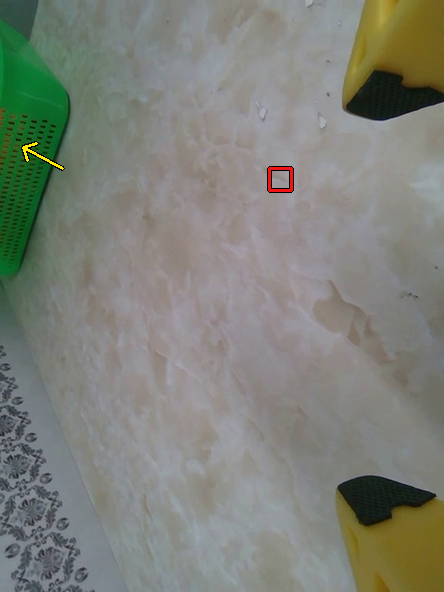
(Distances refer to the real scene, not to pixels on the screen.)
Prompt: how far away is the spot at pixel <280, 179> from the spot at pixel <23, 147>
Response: approximately 34.6cm

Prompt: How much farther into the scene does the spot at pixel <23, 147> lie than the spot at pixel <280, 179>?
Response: approximately 17.3cm

